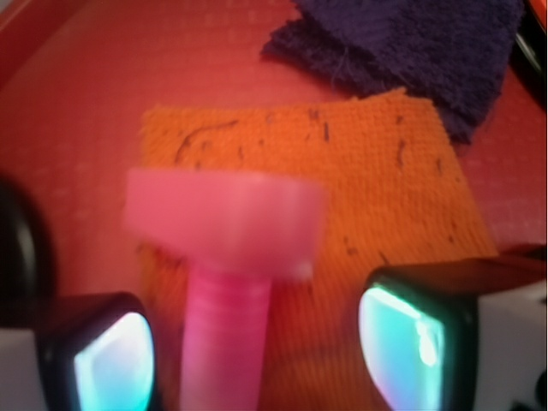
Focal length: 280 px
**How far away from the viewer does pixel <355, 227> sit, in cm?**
approx. 8.1 centimetres

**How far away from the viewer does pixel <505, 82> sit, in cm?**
approx. 10.7 centimetres

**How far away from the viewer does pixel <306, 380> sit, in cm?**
approx. 7.2 centimetres

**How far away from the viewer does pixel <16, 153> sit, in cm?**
approx. 9.6 centimetres

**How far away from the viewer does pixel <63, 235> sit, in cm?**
approx. 9.2 centimetres

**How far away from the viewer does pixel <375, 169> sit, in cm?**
approx. 8.2 centimetres

